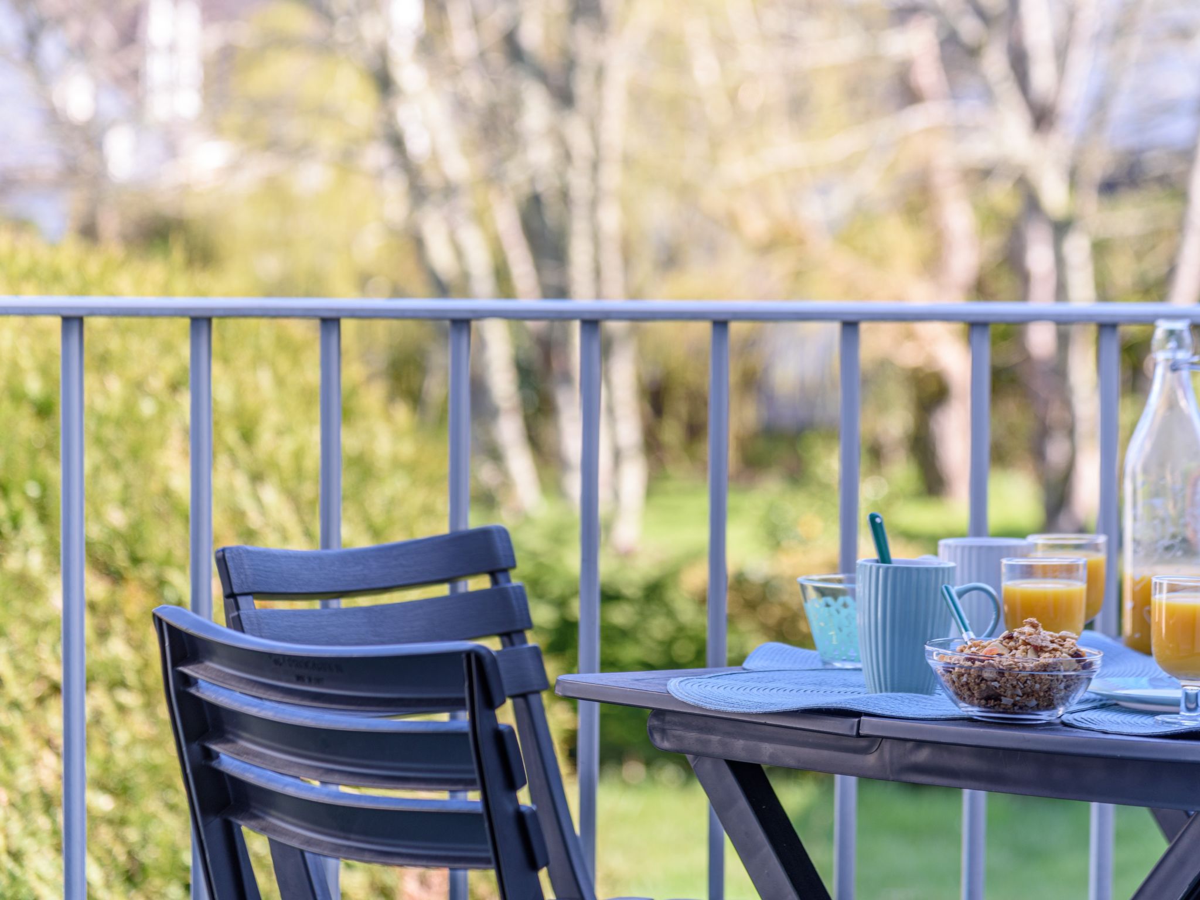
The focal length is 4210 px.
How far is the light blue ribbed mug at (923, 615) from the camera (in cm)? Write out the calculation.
Edges: (857, 619), (1000, 619)
Real size: about 12.2 cm
Size in pixels = 1000 - 857 = 143 px
Depth = focal length * real size / size in pixels = 4210 * 12.2 / 143 = 359.2 cm
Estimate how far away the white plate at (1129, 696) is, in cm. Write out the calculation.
Edges: (1088, 691), (1181, 690)
Real size: about 7.9 cm
Size in pixels = sqrt((1181 - 1088)^2 + (691 - 690)^2) = 93 px
Depth = focal length * real size / size in pixels = 4210 * 7.9 / 93 = 357.6 cm
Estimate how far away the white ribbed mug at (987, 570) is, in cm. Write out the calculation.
Edges: (982, 537), (982, 636)
Real size: about 8.9 cm
Size in pixels = 636 - 537 = 99 px
Depth = focal length * real size / size in pixels = 4210 * 8.9 / 99 = 378.5 cm
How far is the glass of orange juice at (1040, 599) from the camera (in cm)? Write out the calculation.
Edges: (1002, 596), (1086, 596)
Real size: about 7.4 cm
Size in pixels = 1086 - 1002 = 84 px
Depth = focal length * real size / size in pixels = 4210 * 7.4 / 84 = 370.9 cm
